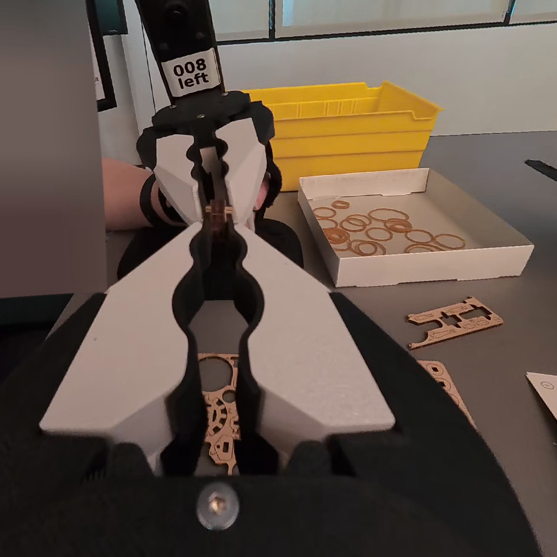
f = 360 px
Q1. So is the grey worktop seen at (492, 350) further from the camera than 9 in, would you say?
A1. Yep

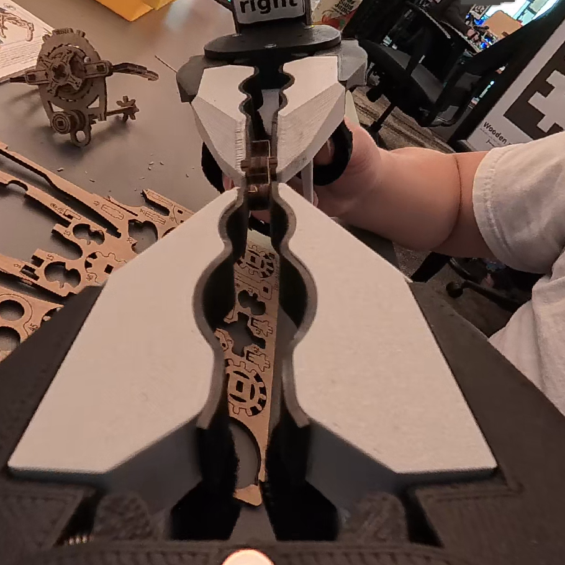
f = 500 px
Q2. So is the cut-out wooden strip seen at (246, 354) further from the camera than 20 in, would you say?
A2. Nope

